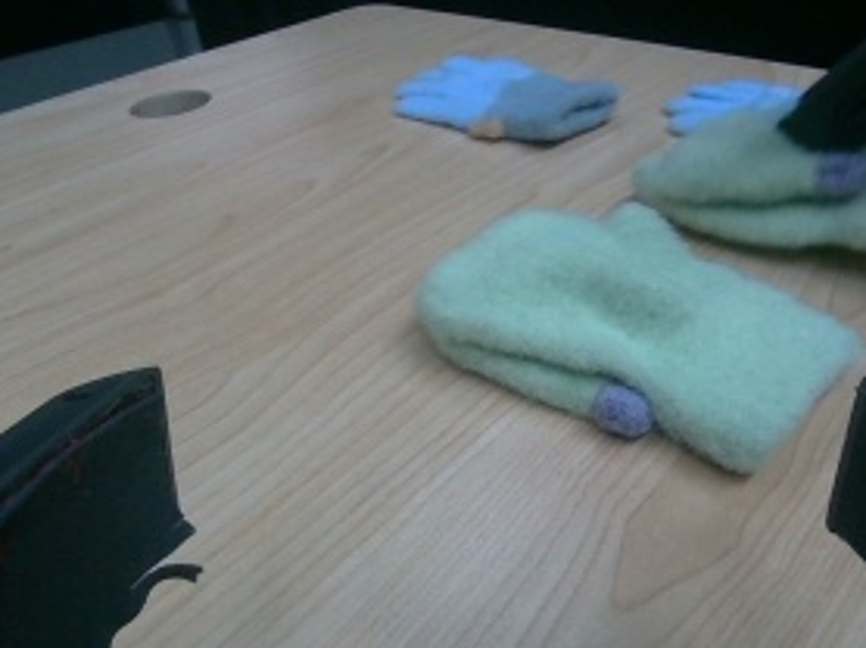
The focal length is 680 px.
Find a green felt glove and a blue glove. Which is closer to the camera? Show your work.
Green felt glove: pixel (574, 306), depth ≈ 19.0 cm
Blue glove: pixel (496, 98), depth ≈ 35.1 cm
Compare the depths: 19.0 < 35.1
Closer to the camera: green felt glove
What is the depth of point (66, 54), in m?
1.454
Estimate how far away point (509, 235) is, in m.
0.209
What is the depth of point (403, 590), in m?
0.148
